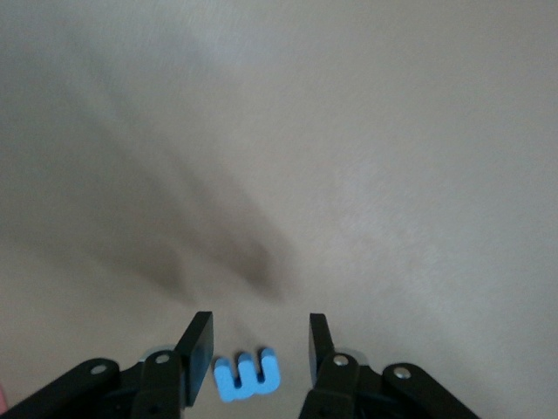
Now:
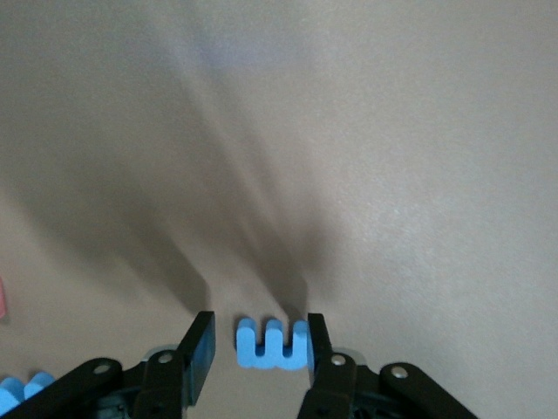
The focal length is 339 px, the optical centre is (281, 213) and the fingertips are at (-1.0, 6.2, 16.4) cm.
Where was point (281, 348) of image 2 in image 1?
[255, 377]
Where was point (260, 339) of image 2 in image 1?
[235, 372]
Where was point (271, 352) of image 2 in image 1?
[247, 381]
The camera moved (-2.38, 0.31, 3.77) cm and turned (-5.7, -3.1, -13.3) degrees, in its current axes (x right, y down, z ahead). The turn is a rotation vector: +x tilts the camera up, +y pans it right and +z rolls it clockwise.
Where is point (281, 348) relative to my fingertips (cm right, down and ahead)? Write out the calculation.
Match in image 1: (255, 377)
Lens distortion: small
Without the rotation = (255, 377) rotated by (5.7, 3.1, 13.3) degrees = (242, 329)
Parallax in x = 242 − 281 = -39 px
Pixels from centre = 242 − 281 = -39 px
Depth = (focal length × move right − pixels from centre × move ahead) ÷ parallax = (339 × (-2.38) − (-39) × 3.77) ÷ (-39) = (-806.82 − (-147.03)) ÷ (-39) = -659.79 ÷ (-39) = 16.9 cm
Right of the camera = (x − centre x) × depth ÷ focal length = (281 − 281) × 16.9 ÷ 339 = 0.0 cm
Down from the camera = (y − centre y) × depth ÷ focal length = (348 − 213) × 16.9 ÷ 339 = 6.7 cm
Offset = (right, down, depth) − fingertips = (0.0, 6.7, 16.9) − (-1.0, 6.2, 16.4) = (1.0, 0.5, 0.5) cm
Would the fingertips close on that exact spot? yes
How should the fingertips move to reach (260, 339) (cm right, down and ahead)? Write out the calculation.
Match in image 1: (235, 372)
Lens distortion: small
Without the rotation = (235, 372) rotated by (5.7, 3.1, 13.3) degrees = (225, 320)
Parallax in x = 225 − 260 = -35 px
Pixels from centre = 225 − 281 = -56 px
Depth = (focal length × move right − pixels from centre × move ahead) ÷ parallax = (339 × (-2.38) − (-56) × 3.77) ÷ (-35) = (-806.82 − (-211.12)) ÷ (-35) = -595.7 ÷ (-35) = 17.0 cm
Right of the camera = (x − centre x) × depth ÷ focal length = (260 − 281) × 17.0 ÷ 339 = -1.1 cm
Down from the camera = (y − centre y) × depth ÷ focal length = (339 − 213) × 17.0 ÷ 339 = 6.3 cm
Offset = (right, down, depth) − fingertips = (-1.1, 6.3, 17.0) − (-1.0, 6.2, 16.4) = (-0.1, 0.1, 0.6) cm
Would the fingertips close on that exact spot? maybe
